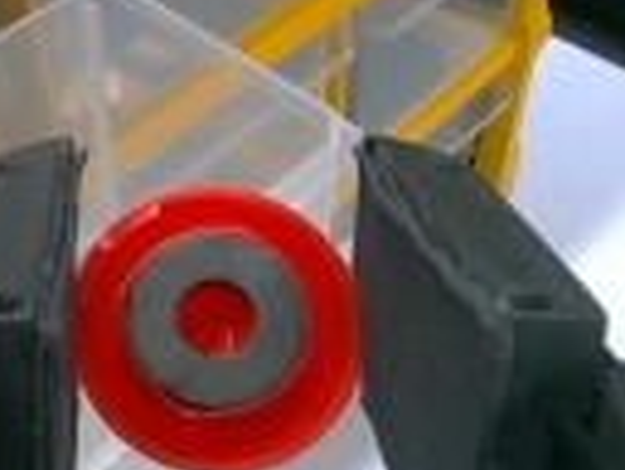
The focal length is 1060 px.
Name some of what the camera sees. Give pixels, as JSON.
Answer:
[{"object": "red ring", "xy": [215, 331]}]

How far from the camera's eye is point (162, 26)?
0.202 metres

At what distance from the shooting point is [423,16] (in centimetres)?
40.2

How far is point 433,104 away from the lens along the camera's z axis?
447 mm

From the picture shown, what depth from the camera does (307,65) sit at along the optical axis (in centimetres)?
34.5

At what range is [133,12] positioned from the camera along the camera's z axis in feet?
0.675

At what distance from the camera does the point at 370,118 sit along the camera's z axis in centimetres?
41.2

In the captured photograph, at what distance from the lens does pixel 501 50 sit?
0.475m

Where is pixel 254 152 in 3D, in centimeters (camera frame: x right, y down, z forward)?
(-1.2, -1.6, 20.4)

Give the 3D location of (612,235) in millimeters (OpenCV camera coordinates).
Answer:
(146, -1, 567)

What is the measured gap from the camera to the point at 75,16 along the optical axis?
212 millimetres
